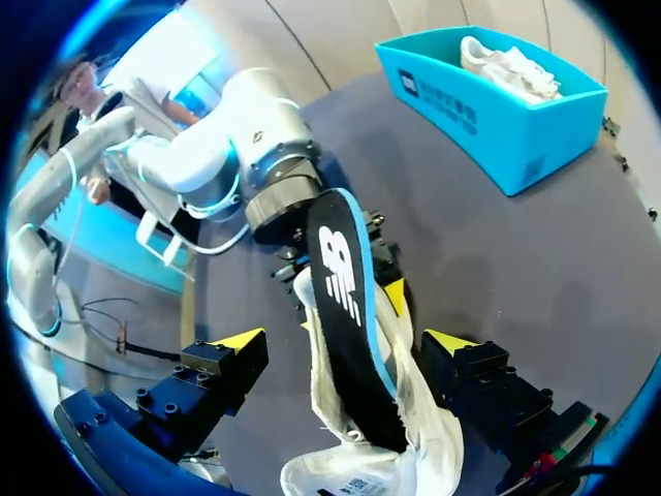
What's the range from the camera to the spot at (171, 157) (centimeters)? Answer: around 19.2 centimeters
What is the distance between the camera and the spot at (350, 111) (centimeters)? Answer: around 44.4 centimeters
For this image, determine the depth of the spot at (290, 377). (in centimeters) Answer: around 26.1 centimeters
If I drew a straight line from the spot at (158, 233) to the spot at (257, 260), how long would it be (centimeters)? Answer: around 249.4 centimeters
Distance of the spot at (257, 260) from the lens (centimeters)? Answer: around 37.1 centimeters
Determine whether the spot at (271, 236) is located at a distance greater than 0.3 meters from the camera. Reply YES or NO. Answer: NO
